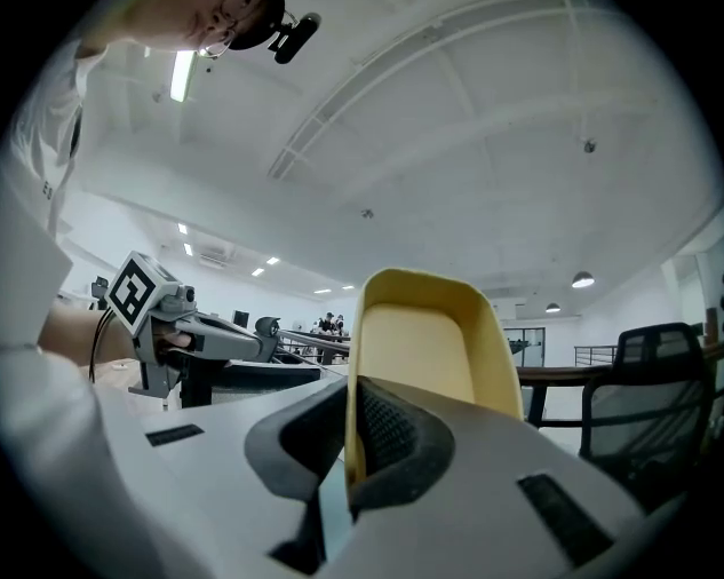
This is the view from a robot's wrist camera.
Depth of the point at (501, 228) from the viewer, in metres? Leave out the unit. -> 2.83
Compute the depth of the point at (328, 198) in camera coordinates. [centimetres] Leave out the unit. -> 286
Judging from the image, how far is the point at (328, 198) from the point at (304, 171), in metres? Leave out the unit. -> 0.65
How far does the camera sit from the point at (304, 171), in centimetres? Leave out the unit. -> 232
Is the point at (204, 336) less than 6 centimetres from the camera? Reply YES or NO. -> NO
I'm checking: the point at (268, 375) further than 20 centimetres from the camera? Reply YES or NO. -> YES
